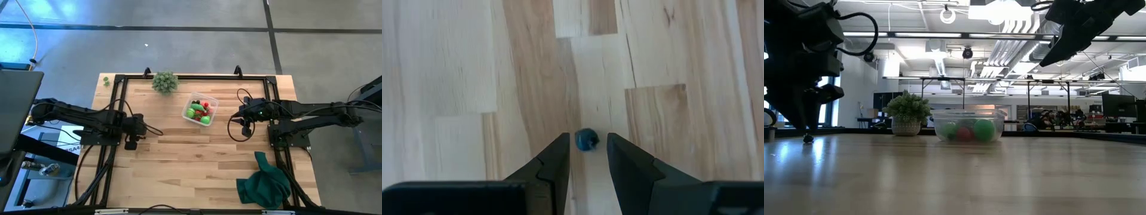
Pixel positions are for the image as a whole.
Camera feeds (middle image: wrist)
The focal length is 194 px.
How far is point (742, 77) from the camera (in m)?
0.136
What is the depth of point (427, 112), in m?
0.131
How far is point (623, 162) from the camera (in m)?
0.080
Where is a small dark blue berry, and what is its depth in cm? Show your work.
Position in the image: (587, 140)
Opposite edges: (575, 142), (598, 136)
Apparent span = sqrt((598 - 575)^2 + (142 - 136)^2) = 24 px
Physical span: about 1.5 cm
Distance = focal length * physical span / apparent span = 194 * 1.5 / 24 = 12.1 cm
